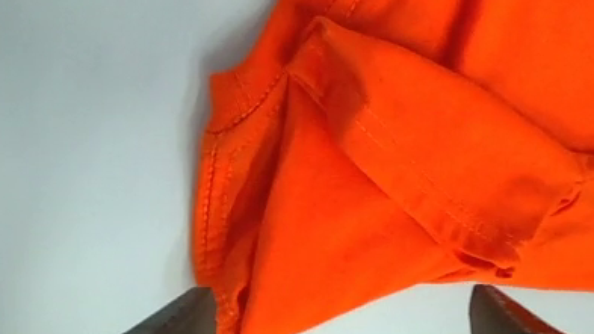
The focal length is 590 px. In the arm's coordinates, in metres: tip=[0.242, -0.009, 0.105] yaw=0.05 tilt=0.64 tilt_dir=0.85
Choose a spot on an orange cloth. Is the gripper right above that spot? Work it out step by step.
Orange cloth: pixel (526, 73)
Going straight down, the gripper lands at: (230, 182)
Offset right in the picture ≈ 0.142 m
Offset up in the picture ≈ 0.028 m
Picture right, in the arm's axes = (cos(yaw), sin(yaw)) = (cos(0.05), sin(0.05)) = (0.999, 0.050)
Picture up, in the arm's axes = (-sin(yaw), cos(yaw)) = (-0.050, 0.999)
Move = offset right · picture right + offset up · picture up = 0.142 · (0.999, 0.050) + 0.028 · (-0.050, 0.999) = (0.140, 0.035) m
Goal = tip + move = (0.242, -0.009) + (0.140, 0.035) = (0.382, 0.026) m
Length of the move = √(0.140² + 0.035²) = 0.144 m
Lined up (within 0.02 m)? 0.144 ≥ 0.02, so no
